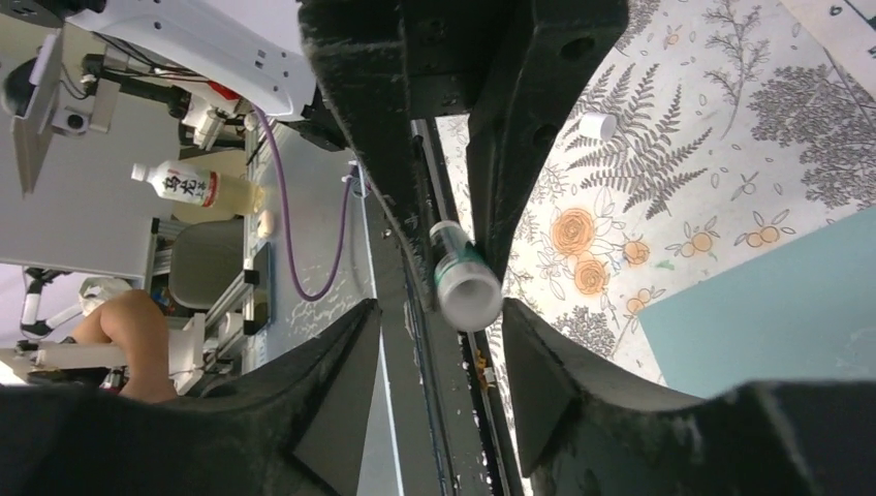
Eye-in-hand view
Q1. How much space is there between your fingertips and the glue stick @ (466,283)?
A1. 1.6 cm.

